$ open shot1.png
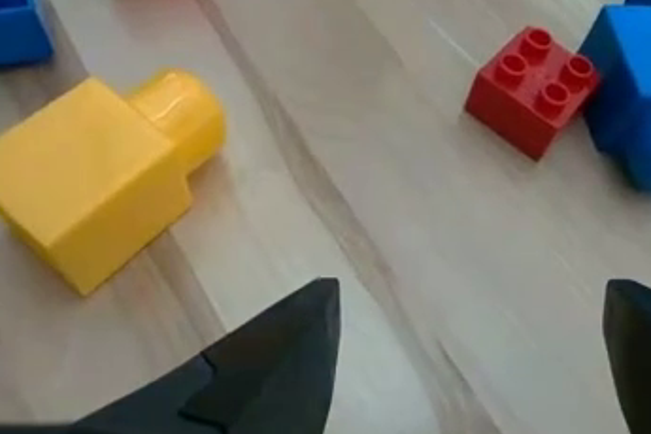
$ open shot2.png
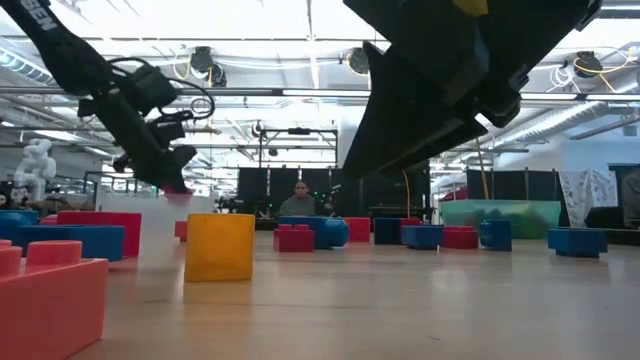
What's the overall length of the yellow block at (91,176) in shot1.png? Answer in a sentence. Lengthwise, the yellow block at (91,176) in shot1.png comes in at around 5.9 cm.
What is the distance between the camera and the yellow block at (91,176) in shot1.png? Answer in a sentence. The photo places the yellow block at (91,176) in shot1.png at a depth of 14.0 cm.
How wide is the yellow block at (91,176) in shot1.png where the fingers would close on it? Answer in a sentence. The yellow block at (91,176) in shot1.png is roughly 4.1 cm across.
